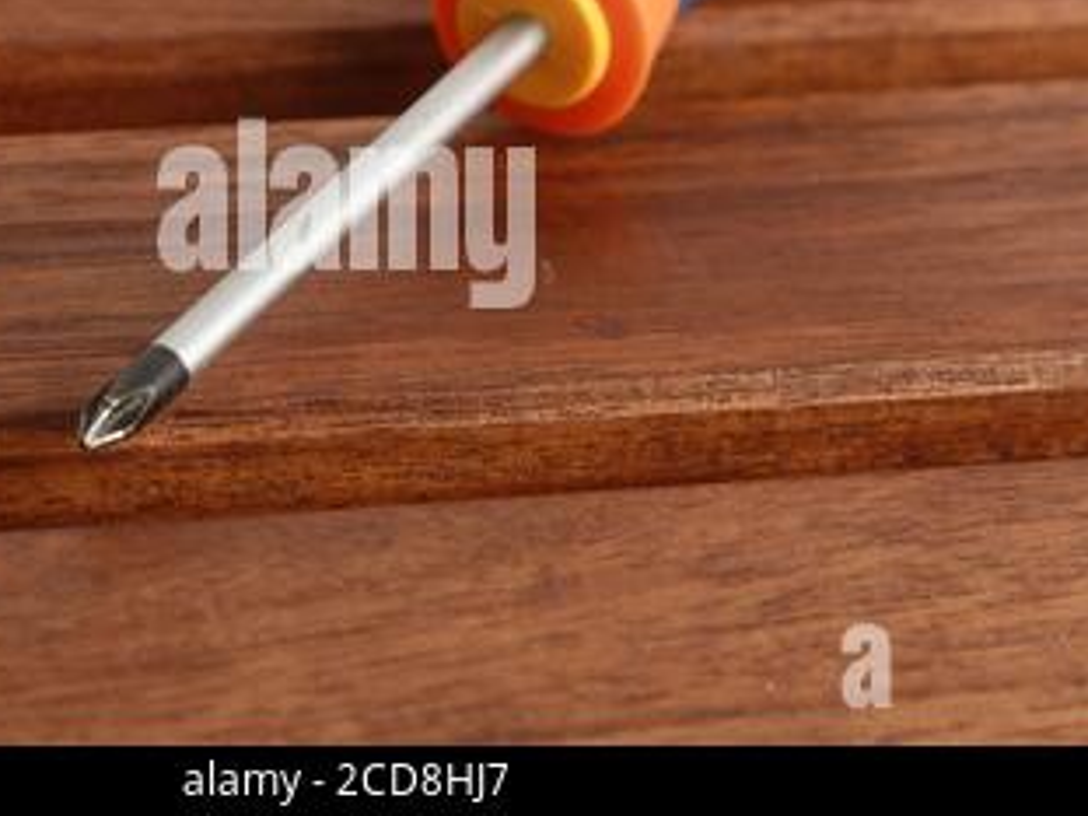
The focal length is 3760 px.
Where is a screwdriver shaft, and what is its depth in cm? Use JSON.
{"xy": [313, 232], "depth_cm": 45.4}
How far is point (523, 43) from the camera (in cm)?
49.1
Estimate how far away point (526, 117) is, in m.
0.500
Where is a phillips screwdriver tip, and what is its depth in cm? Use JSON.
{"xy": [131, 400], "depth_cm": 42.9}
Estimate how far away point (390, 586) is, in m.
0.429
